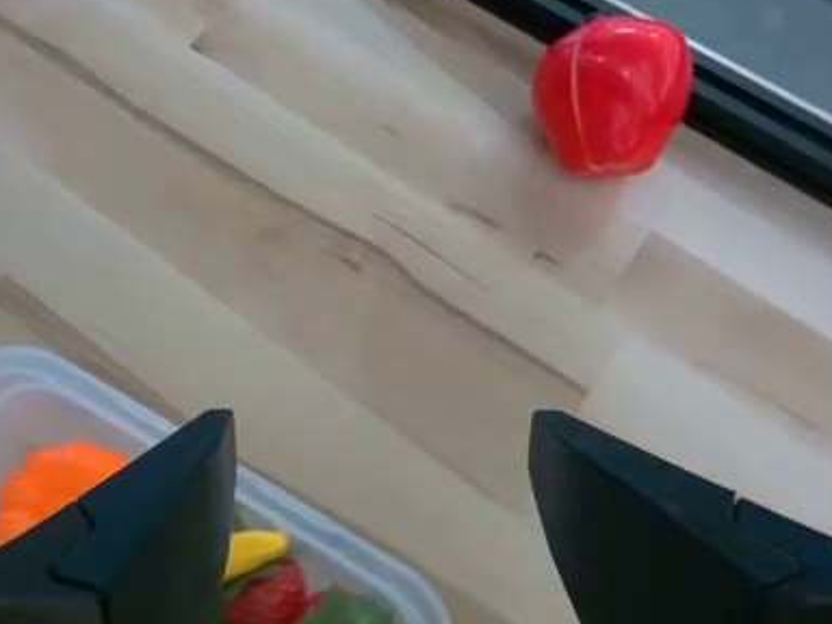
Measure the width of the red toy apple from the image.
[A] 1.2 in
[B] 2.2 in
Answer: B
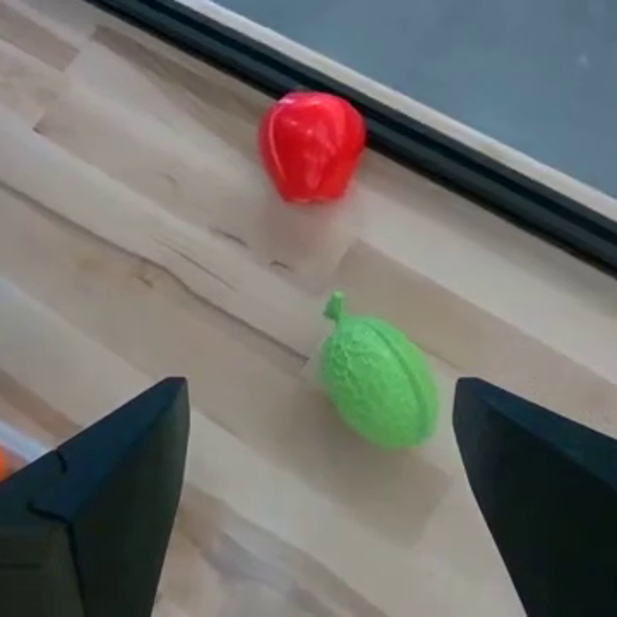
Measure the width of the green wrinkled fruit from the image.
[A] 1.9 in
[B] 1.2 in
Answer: A
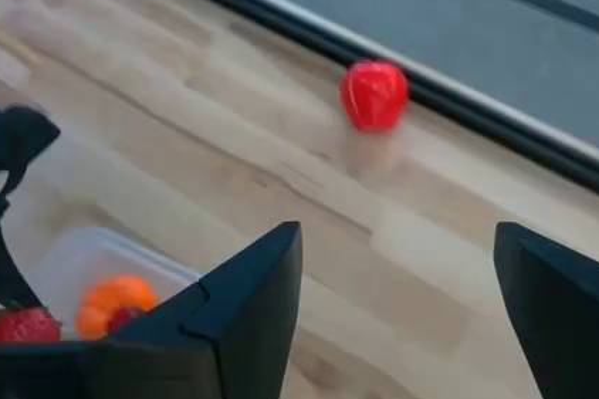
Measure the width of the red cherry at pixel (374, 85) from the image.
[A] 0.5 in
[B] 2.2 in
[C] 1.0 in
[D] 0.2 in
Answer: B
